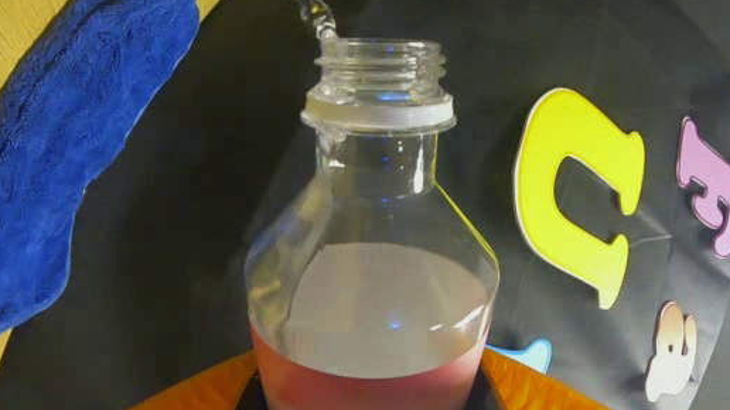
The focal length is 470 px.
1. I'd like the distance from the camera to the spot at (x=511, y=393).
10.3 cm
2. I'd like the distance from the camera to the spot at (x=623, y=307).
69.3 cm
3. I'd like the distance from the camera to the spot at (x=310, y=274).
8.7 cm
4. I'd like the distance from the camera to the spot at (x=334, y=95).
8.4 cm
